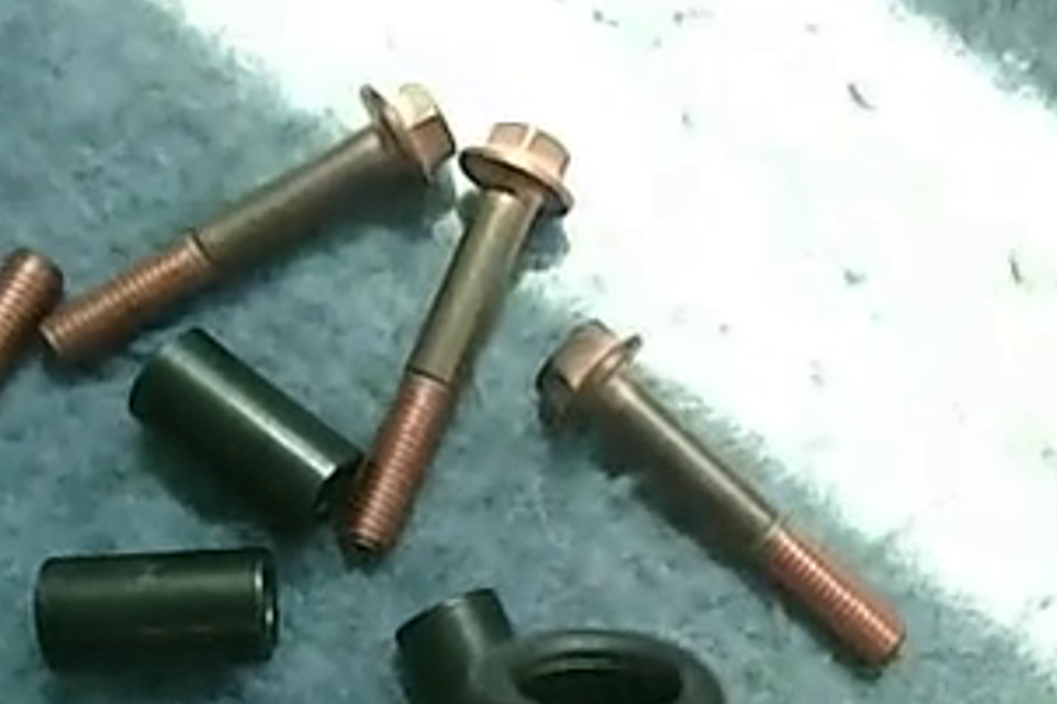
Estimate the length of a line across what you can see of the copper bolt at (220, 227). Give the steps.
Real span ≈ 7.2 cm
Endpoints: (48, 320), (440, 110)
Apparent span = √((440 - 48)² + (320 - 110)²) = 445 px
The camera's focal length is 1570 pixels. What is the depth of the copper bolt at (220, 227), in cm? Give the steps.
Depth = focal length · real span / apparent span = 1570 · 7.2 / 445 = 25.4 cm
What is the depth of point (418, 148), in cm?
26.1
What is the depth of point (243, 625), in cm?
24.2
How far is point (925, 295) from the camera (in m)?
0.282
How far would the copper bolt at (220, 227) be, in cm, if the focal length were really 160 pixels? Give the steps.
Depth = focal length · real span / apparent span = 160 · 7.2 / 445 = 2.6 cm
